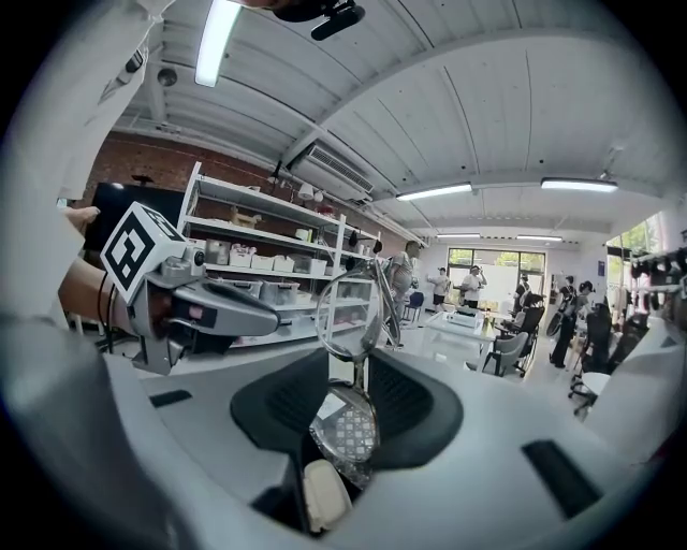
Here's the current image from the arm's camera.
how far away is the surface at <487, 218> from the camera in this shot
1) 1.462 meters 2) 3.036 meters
2
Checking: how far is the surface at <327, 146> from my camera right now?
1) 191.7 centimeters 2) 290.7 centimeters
1
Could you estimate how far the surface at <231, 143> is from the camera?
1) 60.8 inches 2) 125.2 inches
1
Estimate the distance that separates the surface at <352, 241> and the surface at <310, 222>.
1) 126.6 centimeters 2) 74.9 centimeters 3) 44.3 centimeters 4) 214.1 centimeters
2
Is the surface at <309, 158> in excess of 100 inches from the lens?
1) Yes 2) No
2
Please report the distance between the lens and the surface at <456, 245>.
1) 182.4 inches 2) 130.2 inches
1
